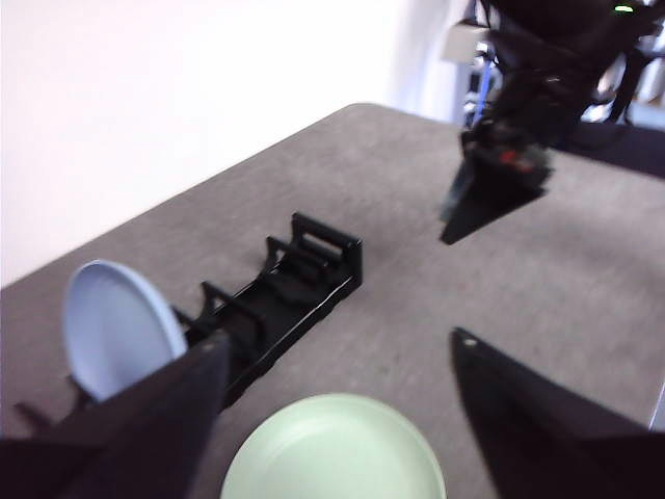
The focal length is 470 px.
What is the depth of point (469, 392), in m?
0.117
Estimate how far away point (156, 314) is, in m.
0.413
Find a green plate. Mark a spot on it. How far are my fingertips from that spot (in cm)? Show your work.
Where the fingertips would meet: at (340, 345), depth ~ 13.3 cm
Green plate: at (336, 446), depth ~ 48.1 cm
Ahead = object depth - fingertip depth = 48.1 - 13.3 = 34.8 cm
Right of the fingertips ~ -0.5 cm
Down from the fingertips ~ 17.3 cm
Straight-line distance = sqrt(ahead**2 + right**2 + down**2) = sqrt(34.8**2 + (-0.5)**2 + 17.3**2) = 38.9 cm
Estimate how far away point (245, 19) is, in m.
0.854
